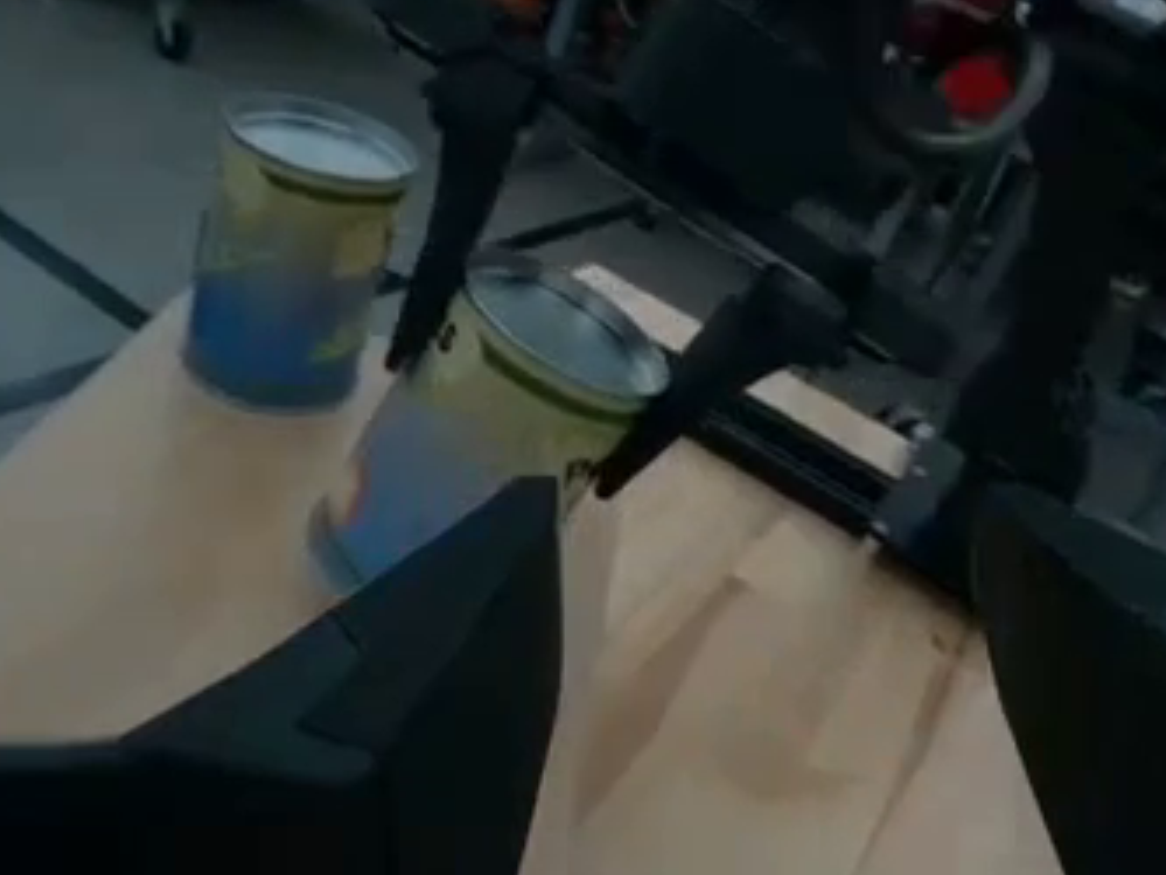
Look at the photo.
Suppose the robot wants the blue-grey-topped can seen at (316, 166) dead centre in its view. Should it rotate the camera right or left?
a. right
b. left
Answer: b
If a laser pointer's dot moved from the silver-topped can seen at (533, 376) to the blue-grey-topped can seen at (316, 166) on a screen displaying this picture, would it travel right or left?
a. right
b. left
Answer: b
